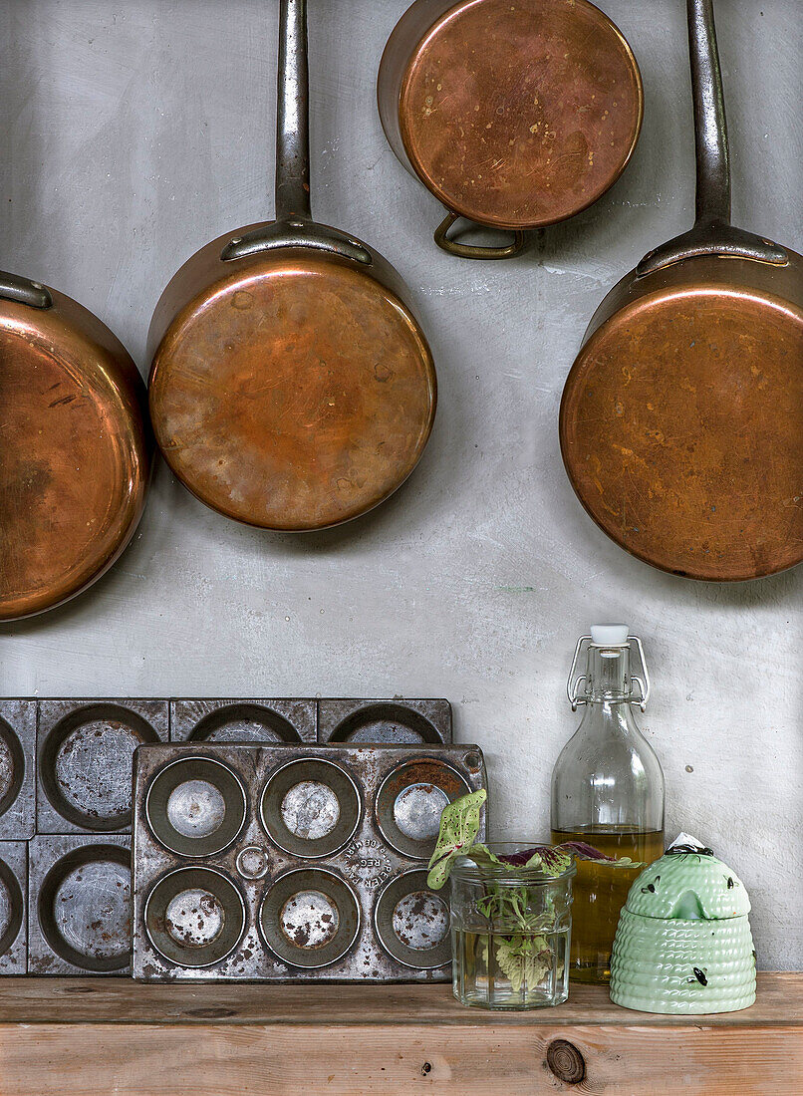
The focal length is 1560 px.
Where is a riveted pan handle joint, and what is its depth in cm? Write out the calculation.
Position in the image: (297, 240)
Edge pixels: (229, 240), (364, 244)
Size in the image = √((364 − 229)² + (244 − 240)²) = 135 px
Real size ≈ 10.1 cm
Depth = focal length × real size ÷ size in the image = 1560 × 10.1 ÷ 135 = 116.7 cm
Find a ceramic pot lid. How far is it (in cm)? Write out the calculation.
Position in the image: (688, 888)
Edge pixels: (630, 888), (746, 891)
Size in the image = √((746 − 630)² + (891 − 888)²) = 116 px
Real size ≈ 8.2 cm
Depth = focal length × real size ÷ size in the image = 1560 × 8.2 ÷ 116 = 110.3 cm
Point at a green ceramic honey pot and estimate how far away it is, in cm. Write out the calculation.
Position in the image: (684, 939)
Edge pixels: (675, 1012), (695, 846)
Size in the image = √((695 − 675)² + (1012 − 846)²) = 167 px
Real size ≈ 11.7 cm
Depth = focal length × real size ÷ size in the image = 1560 × 11.7 ÷ 167 = 109.3 cm
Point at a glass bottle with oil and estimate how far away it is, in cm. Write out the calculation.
Position in the image: (607, 792)
Edge pixels: (597, 983), (614, 625)
Size in the image = √((614 − 597)² + (983 − 625)²) = 358 px
Real size ≈ 26.9 cm
Depth = focal length × real size ÷ size in the image = 1560 × 26.9 ÷ 358 = 117.2 cm
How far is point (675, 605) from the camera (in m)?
1.24
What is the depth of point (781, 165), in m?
1.26
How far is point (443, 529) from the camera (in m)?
1.25
